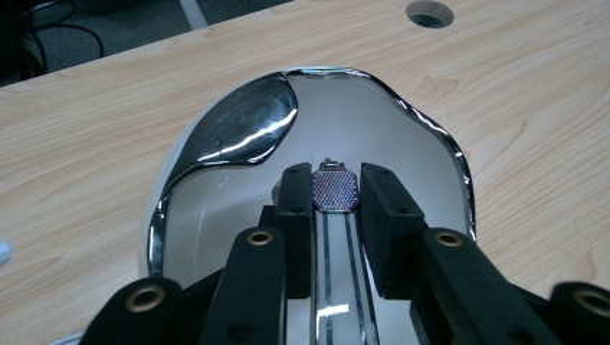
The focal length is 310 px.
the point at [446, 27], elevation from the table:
0.0 centimeters
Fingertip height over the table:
9.3 centimeters
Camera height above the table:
19.5 centimeters
